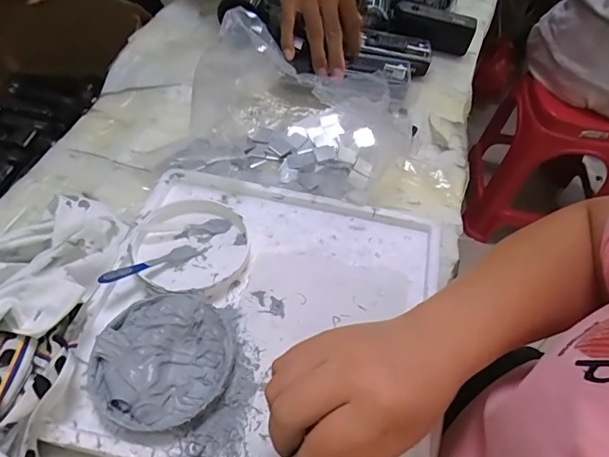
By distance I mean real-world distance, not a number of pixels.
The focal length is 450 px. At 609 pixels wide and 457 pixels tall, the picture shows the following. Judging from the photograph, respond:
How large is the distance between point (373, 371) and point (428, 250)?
0.207 m

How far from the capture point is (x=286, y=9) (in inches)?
19.25

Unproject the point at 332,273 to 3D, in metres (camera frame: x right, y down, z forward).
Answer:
(0.025, 0.039, 0.394)

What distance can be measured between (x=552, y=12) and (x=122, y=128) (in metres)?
0.953

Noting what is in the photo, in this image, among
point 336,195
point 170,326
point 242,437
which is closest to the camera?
point 242,437

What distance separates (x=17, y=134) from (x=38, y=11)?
0.799 feet

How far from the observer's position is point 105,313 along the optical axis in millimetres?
366

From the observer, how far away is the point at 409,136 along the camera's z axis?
504 millimetres

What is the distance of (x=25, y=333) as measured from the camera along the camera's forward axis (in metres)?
0.309

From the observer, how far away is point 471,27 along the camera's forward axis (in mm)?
576

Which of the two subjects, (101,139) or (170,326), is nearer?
(170,326)

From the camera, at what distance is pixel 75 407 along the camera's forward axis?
319mm

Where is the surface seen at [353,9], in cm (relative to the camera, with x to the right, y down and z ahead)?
(5.6, -24.9, 50.9)

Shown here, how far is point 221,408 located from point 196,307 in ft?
0.255

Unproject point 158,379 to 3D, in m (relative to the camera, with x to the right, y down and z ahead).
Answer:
(-0.104, 0.107, 0.323)

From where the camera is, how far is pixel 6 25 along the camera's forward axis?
0.926 metres

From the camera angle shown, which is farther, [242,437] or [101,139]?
[101,139]

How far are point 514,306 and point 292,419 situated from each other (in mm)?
164

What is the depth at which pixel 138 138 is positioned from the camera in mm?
511

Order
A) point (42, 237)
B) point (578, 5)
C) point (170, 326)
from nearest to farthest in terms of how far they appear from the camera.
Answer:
point (170, 326), point (42, 237), point (578, 5)

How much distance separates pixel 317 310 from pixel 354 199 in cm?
13.2

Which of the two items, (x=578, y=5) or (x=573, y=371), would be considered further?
(x=578, y=5)

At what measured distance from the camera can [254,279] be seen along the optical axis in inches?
15.18
